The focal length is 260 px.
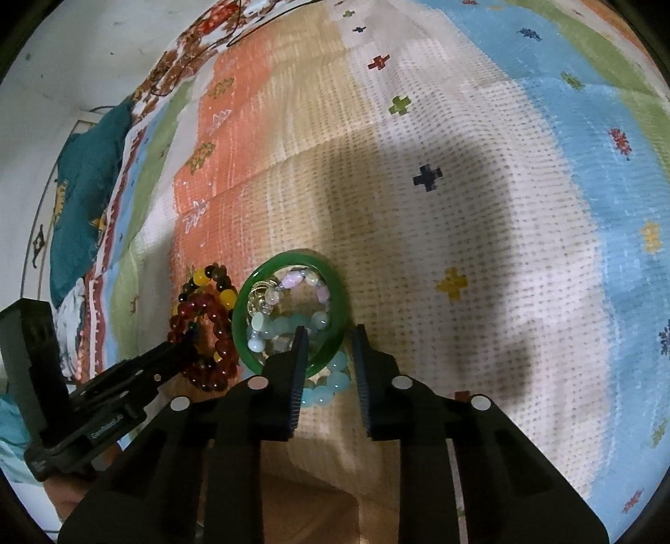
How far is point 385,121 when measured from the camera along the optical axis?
0.14 meters

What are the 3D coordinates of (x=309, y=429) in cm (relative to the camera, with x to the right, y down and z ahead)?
(-1.4, 8.7, 12.4)

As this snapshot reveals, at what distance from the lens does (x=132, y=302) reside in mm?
247

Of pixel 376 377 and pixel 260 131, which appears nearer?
pixel 376 377

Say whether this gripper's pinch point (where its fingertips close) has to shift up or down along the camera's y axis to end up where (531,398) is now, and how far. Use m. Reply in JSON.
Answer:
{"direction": "down", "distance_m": 0.018}

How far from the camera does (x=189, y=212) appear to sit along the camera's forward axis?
0.21 metres

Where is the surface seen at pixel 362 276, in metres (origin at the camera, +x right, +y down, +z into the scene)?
(0.014, 0.001, 0.128)

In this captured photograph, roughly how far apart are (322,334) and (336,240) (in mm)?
51

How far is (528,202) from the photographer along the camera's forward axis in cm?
9.2

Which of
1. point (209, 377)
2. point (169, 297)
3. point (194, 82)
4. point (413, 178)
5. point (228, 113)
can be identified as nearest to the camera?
point (413, 178)

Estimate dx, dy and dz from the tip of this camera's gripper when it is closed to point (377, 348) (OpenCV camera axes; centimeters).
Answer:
(1.9, -0.1, -1.2)

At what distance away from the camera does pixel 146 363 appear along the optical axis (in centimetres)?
13.2

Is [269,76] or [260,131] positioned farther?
[269,76]

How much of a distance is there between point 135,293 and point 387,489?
12.75 inches

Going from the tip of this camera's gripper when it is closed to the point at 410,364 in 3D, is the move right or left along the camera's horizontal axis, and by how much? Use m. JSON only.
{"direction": "right", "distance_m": 0.033}

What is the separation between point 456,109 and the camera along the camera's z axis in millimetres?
115

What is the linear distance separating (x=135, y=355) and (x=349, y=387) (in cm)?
27.1

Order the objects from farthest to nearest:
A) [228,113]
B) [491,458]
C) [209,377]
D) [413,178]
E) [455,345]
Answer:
[228,113] → [209,377] → [413,178] → [455,345] → [491,458]

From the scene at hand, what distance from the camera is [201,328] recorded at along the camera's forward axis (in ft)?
0.58

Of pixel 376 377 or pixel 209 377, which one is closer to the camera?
pixel 376 377

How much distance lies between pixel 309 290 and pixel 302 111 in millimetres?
141

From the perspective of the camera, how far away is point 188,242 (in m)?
0.20

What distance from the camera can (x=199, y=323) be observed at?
0.583 ft

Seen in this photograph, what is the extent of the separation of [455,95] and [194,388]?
0.28m

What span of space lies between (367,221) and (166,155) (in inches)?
13.38

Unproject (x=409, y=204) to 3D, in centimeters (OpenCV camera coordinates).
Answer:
(3.8, -3.5, 12.3)

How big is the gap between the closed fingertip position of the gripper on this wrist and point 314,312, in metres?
0.02
